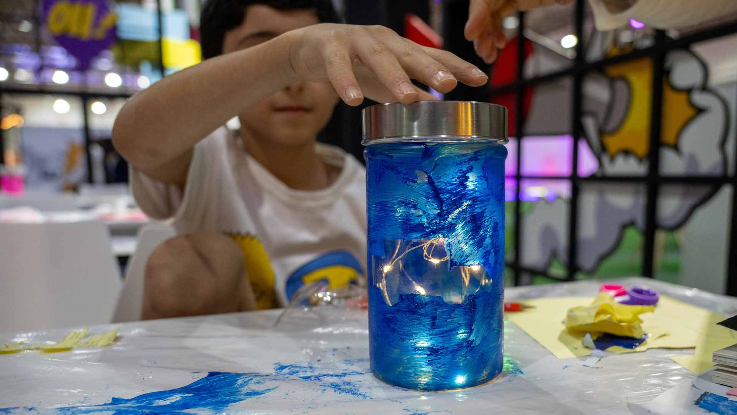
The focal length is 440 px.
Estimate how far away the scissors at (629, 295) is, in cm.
72.5
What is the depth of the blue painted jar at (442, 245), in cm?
40.6
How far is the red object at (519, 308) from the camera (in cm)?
71.0
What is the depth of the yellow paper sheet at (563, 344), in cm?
62.4
